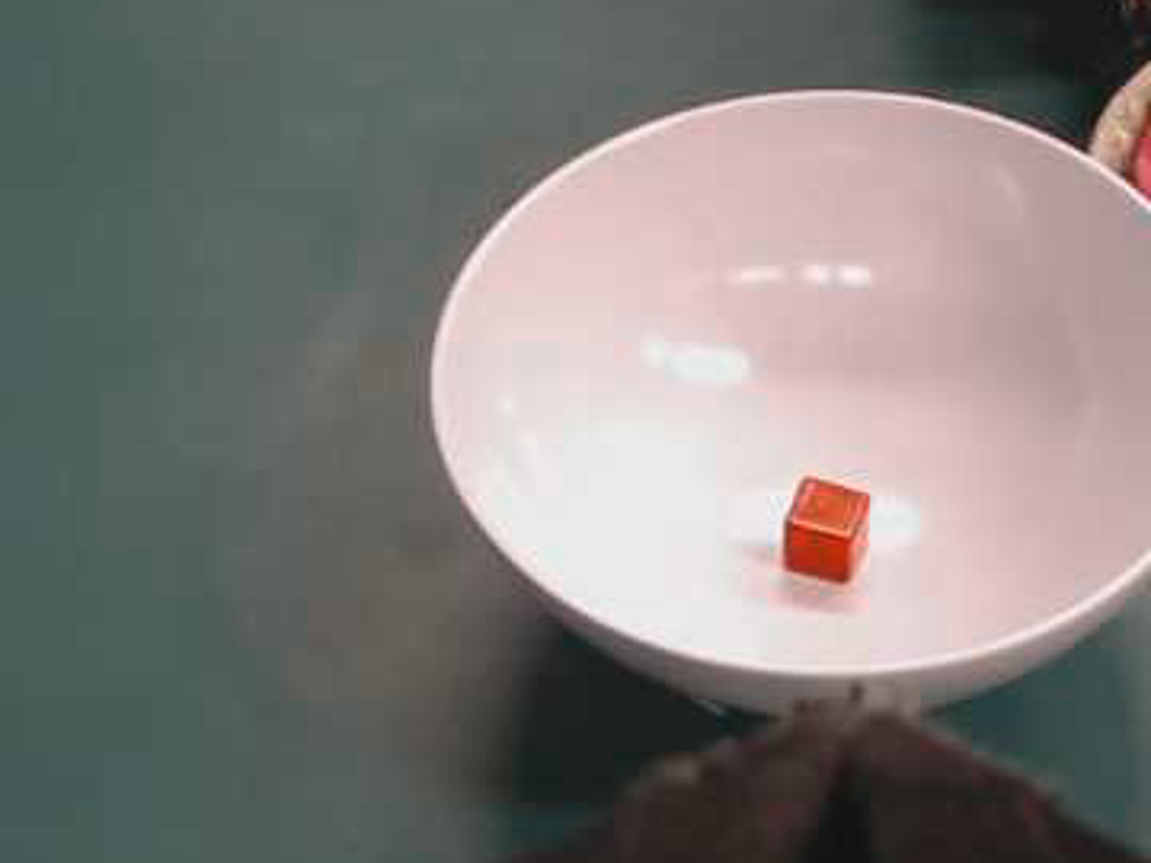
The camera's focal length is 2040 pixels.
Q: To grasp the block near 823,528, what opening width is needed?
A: 1.7 cm
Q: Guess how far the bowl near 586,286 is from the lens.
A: 41.9 cm
